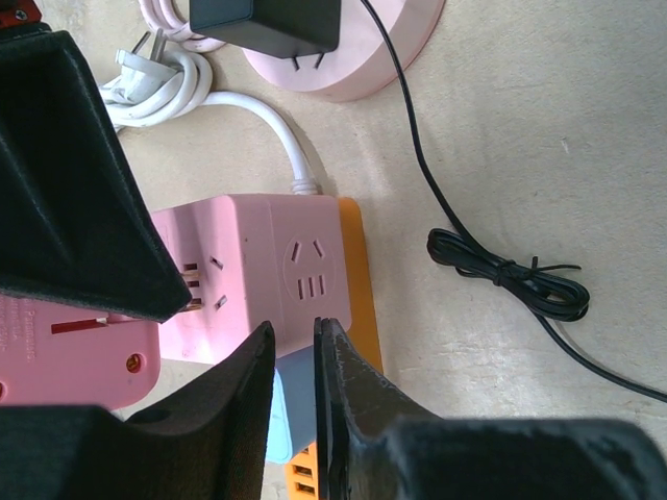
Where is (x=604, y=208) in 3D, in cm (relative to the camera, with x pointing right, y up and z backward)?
(9.8, 1.5, -16.2)

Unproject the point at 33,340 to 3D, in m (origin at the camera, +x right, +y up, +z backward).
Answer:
(-0.079, -0.024, -0.115)

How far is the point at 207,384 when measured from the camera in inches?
3.52

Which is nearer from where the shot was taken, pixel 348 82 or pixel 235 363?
pixel 235 363

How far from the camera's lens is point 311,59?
195 millimetres

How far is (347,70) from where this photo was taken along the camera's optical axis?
186 mm

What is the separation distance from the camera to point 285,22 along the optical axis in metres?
0.160

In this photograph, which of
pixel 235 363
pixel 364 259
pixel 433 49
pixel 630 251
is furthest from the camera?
pixel 364 259

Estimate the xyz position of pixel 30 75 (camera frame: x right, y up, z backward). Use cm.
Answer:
(-7.3, 4.2, -10.5)

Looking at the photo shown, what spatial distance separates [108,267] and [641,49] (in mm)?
182

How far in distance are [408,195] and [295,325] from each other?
83 mm

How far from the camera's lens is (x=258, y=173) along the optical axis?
0.260 meters

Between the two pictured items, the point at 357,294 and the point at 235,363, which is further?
the point at 357,294

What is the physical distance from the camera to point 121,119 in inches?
11.20

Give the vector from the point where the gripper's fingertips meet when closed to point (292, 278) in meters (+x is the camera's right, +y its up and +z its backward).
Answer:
(-0.004, 0.015, -0.016)

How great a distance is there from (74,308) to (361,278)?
12.5 centimetres

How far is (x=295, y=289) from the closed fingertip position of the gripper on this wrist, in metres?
0.021

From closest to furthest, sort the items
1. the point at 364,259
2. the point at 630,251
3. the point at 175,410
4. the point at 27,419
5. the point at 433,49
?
the point at 27,419
the point at 175,410
the point at 630,251
the point at 433,49
the point at 364,259

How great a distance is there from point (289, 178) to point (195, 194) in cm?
8.5

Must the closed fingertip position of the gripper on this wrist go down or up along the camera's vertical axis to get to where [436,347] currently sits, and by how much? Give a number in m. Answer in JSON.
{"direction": "down", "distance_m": 0.019}

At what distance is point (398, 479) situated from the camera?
0.032 meters

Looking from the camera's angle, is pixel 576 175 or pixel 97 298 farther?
pixel 576 175

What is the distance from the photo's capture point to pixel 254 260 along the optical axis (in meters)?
0.150

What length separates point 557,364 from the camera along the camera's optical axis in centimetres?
17.7

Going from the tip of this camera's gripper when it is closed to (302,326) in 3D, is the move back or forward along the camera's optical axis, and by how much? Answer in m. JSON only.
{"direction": "forward", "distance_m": 0.020}

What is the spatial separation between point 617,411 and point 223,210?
0.161m

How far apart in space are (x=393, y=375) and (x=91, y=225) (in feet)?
0.516
